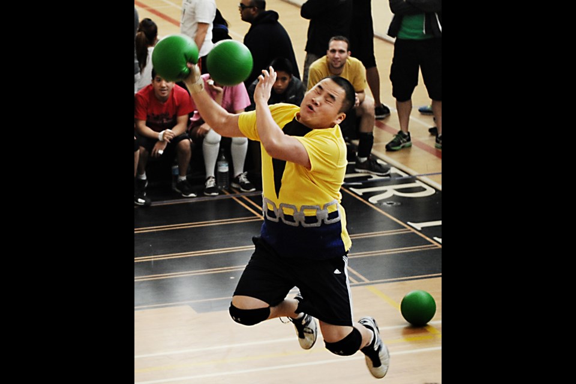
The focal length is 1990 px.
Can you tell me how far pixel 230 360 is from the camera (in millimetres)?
13477

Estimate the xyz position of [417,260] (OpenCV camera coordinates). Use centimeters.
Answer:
(110, 58, 1680)

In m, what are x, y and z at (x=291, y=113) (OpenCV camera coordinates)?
(0.02, -0.40, 9.99)

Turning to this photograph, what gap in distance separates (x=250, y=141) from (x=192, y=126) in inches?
33.8

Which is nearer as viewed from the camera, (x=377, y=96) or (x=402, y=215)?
(x=402, y=215)

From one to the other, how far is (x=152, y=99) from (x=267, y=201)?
8.63 m

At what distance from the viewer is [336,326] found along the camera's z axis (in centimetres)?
1034

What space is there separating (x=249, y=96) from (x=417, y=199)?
1.99 m

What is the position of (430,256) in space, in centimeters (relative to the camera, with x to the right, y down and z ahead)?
(122, 55, 1695)

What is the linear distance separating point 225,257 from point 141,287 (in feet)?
3.92

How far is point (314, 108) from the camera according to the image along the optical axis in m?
9.70

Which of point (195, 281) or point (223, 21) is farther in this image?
point (223, 21)

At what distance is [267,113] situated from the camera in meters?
9.17

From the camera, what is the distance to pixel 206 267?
16.6 m

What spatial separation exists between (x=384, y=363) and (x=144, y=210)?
8106 millimetres

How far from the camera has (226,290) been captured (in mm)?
15719

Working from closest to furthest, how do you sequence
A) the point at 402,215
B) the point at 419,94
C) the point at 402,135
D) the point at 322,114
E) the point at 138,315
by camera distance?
the point at 322,114
the point at 138,315
the point at 402,215
the point at 402,135
the point at 419,94

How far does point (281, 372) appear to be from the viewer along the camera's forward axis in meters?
13.1

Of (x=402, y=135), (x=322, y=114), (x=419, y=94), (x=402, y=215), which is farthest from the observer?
(x=419, y=94)

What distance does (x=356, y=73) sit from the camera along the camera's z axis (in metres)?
18.8

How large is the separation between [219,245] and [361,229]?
4.78 ft

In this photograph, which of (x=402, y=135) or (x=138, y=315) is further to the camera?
(x=402, y=135)

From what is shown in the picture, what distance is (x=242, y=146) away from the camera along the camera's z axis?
1956cm
